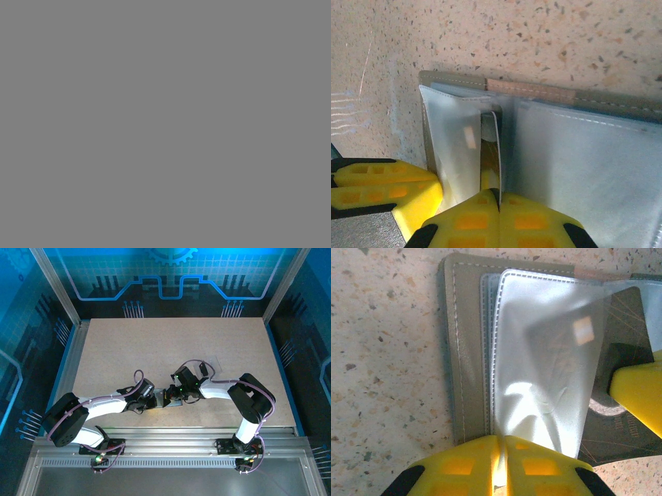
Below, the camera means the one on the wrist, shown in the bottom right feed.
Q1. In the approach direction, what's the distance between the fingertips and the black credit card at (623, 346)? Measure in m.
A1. About 0.032 metres

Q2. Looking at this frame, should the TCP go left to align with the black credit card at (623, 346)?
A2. No

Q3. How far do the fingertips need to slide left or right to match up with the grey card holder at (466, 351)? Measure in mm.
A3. Left by 14 millimetres

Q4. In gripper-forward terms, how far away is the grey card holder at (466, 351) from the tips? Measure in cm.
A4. About 1.1 centimetres

